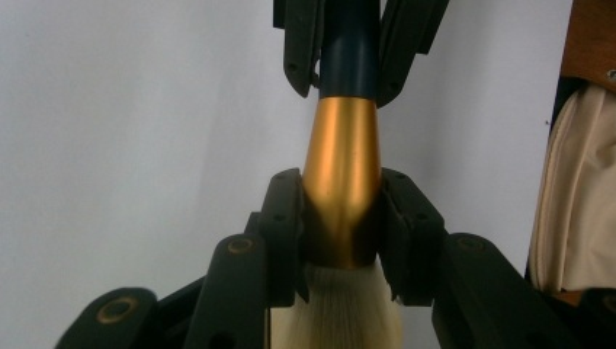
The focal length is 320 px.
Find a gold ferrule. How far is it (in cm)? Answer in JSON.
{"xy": [340, 178], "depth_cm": 7.5}
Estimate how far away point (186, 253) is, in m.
0.15
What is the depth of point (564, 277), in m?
0.22
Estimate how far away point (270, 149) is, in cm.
15.8
